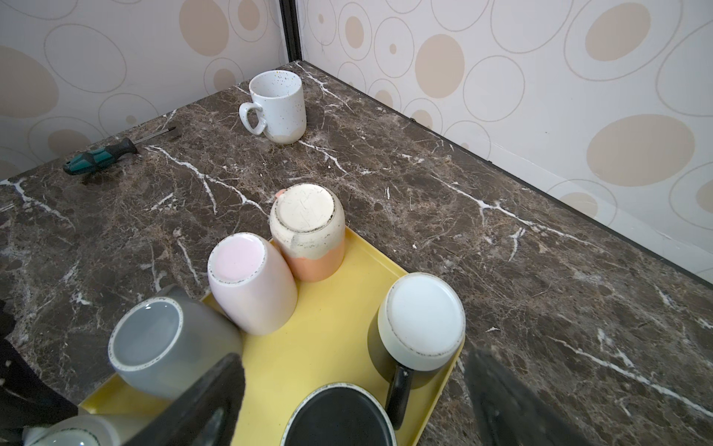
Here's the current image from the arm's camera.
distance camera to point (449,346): 19.7 centimetres
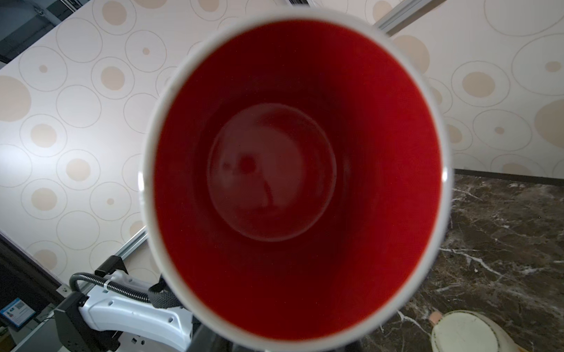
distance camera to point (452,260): 48.6 centimetres
